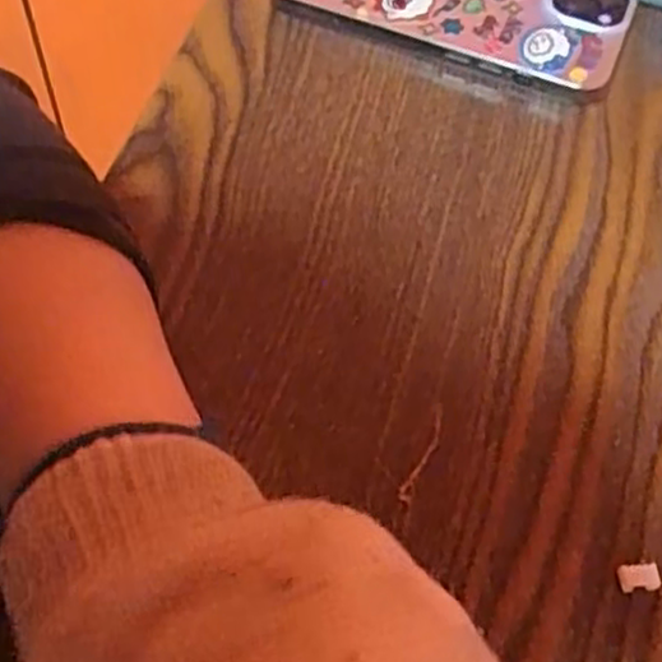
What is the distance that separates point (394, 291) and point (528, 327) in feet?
0.149

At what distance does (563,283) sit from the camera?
302 mm

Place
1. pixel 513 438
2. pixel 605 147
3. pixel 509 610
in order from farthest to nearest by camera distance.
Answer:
1. pixel 605 147
2. pixel 513 438
3. pixel 509 610

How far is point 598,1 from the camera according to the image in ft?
1.186

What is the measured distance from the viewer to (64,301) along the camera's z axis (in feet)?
0.818

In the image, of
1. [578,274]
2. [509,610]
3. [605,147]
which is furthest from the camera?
[605,147]

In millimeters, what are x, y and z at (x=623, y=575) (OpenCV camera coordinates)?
(81, 68, 250)

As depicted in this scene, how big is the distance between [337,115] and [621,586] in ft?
0.629

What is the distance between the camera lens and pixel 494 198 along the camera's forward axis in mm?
322

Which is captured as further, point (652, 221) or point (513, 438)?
point (652, 221)

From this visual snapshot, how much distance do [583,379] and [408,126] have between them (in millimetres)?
117

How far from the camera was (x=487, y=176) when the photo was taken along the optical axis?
1.071ft

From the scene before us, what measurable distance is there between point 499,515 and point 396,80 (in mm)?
175

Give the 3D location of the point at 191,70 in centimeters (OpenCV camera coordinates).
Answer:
(-5.4, -10.1, 34.9)

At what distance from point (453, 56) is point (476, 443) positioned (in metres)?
0.161

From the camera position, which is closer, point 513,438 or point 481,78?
point 513,438

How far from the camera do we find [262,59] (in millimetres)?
350

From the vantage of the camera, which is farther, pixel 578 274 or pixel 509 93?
pixel 509 93

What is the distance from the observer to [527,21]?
35.6 centimetres

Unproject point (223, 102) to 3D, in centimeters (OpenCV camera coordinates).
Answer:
(-4.0, -8.6, 33.8)

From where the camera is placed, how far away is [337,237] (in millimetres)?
308

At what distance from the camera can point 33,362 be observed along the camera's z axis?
9.94 inches

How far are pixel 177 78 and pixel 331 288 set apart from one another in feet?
0.374
